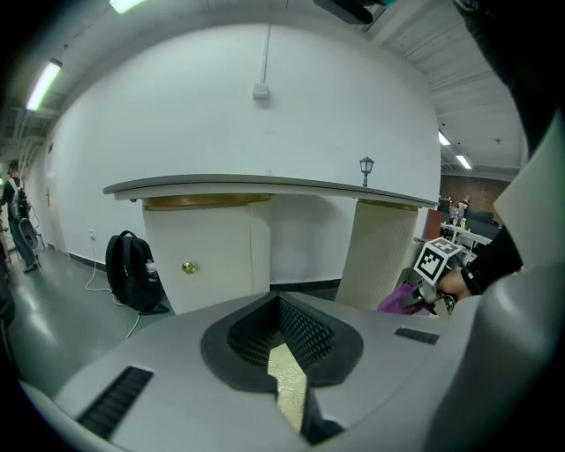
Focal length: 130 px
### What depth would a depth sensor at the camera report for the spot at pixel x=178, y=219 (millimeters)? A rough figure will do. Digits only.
213

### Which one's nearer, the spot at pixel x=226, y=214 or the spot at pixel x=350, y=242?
spot at pixel x=226, y=214

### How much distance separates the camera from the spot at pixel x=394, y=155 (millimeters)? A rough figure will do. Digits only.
764

